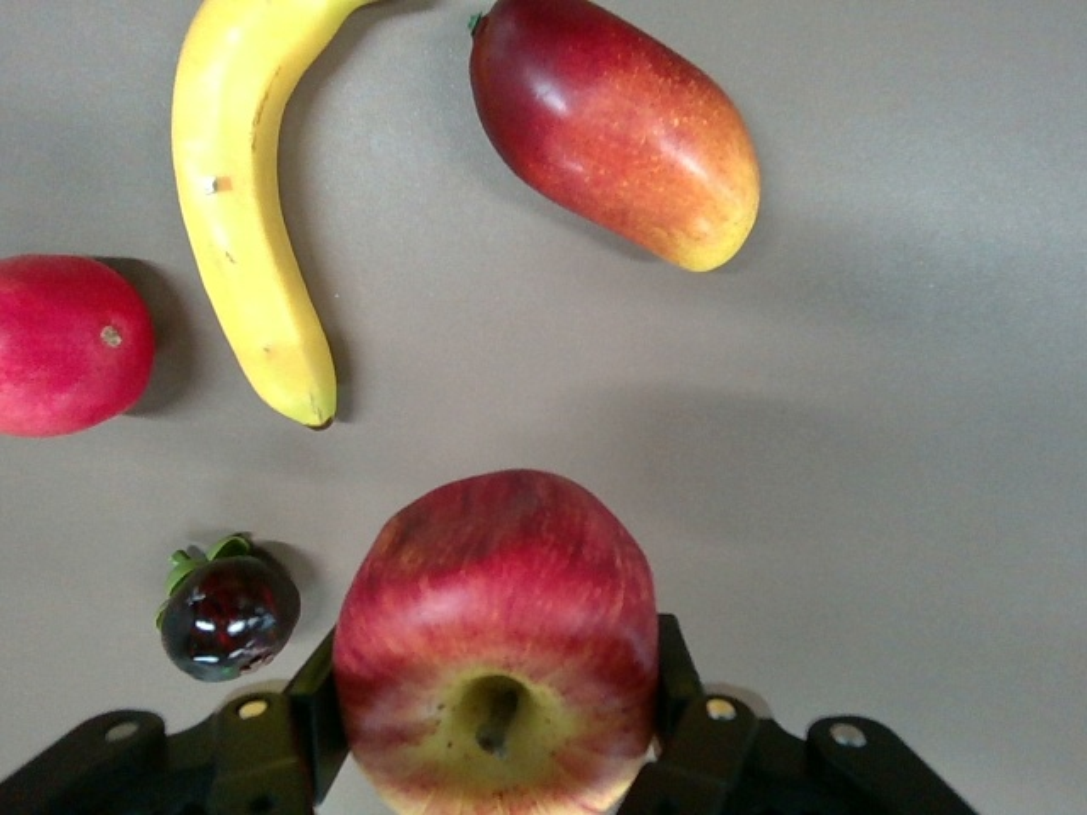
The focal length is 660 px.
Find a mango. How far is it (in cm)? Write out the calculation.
Pixel: (615, 128)
Edges: (472, 41), (756, 211)
Span in pixels = √((756 - 472)² + (211 - 41)²) = 331 px
Actual span ≈ 11.5 cm
Distance = focal length × actual span / span in pixels = 660 × 11.5 / 331 = 22.9 cm
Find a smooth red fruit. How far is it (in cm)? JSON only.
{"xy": [68, 345], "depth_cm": 24.9}
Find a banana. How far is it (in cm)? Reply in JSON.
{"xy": [247, 204], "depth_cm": 25.1}
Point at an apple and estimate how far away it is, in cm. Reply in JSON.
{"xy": [496, 642], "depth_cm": 11.4}
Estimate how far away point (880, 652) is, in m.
0.339
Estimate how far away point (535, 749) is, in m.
0.128
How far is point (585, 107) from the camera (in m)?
0.212
